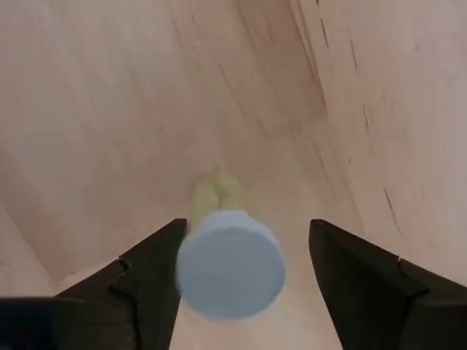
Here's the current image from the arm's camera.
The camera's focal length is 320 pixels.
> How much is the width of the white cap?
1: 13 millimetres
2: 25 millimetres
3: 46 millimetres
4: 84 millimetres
2
